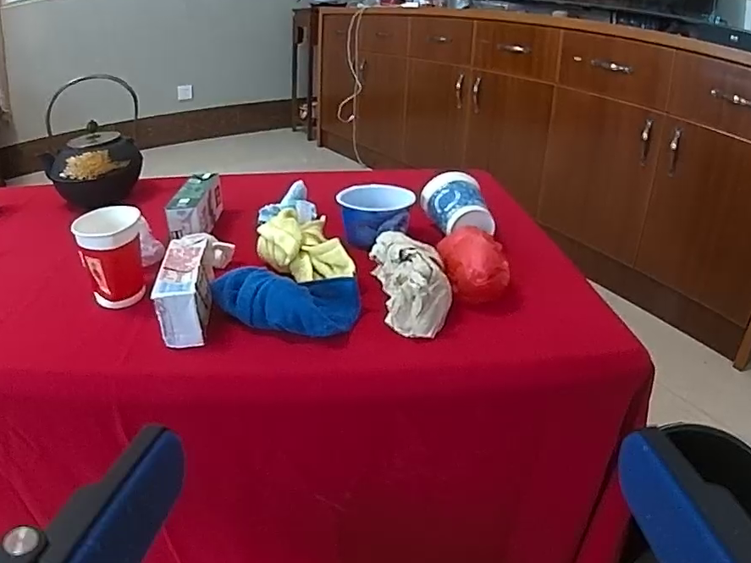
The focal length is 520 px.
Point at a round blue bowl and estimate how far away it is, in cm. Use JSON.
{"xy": [374, 213], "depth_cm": 53.6}
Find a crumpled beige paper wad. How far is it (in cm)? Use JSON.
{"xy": [412, 294], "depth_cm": 41.2}
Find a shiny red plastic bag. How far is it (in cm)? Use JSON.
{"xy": [477, 264], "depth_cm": 44.3}
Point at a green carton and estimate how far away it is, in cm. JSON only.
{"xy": [194, 205], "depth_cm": 53.2}
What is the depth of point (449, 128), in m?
1.859
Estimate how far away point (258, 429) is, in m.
0.379
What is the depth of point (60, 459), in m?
0.377
